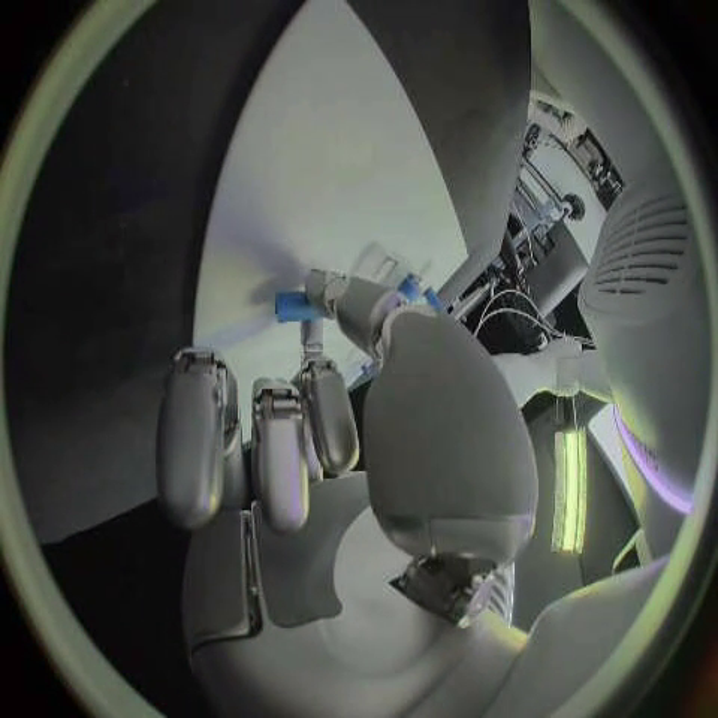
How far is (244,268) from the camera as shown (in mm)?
88

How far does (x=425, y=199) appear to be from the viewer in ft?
0.443

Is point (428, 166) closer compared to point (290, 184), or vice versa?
point (290, 184)

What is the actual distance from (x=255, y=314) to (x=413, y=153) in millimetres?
126

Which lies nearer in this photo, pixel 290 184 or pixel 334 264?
pixel 290 184

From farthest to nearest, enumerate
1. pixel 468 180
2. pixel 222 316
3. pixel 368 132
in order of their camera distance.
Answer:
pixel 468 180 → pixel 222 316 → pixel 368 132

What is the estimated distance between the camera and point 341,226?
0.359ft

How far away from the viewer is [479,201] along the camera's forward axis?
0.628ft

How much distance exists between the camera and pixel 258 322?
0.401ft

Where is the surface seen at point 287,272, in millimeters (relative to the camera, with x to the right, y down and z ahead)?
(-39, -40, 110)

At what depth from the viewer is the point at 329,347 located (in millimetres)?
232

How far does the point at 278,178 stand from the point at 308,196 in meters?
0.018

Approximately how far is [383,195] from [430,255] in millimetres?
131

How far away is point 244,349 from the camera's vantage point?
0.131 metres

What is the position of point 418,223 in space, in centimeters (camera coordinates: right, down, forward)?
(5.4, -9.3, 15.4)

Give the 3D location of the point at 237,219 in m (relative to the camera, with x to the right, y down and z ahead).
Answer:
(-0.049, -0.046, 0.067)

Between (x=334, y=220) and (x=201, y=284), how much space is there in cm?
7.4

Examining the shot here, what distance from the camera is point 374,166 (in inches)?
3.51

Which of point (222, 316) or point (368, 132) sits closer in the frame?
point (368, 132)

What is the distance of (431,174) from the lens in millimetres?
116

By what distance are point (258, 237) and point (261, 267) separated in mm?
16

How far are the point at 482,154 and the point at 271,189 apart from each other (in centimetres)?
18.7

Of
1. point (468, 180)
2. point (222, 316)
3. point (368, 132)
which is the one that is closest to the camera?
point (368, 132)
